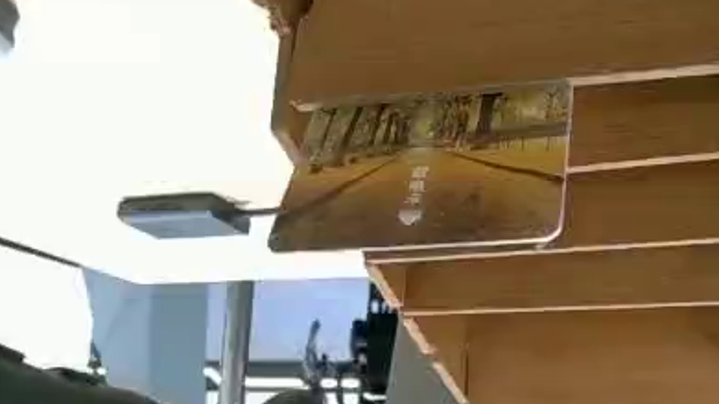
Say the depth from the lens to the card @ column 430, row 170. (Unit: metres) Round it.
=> 0.15 metres
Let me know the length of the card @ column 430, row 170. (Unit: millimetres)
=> 53 millimetres
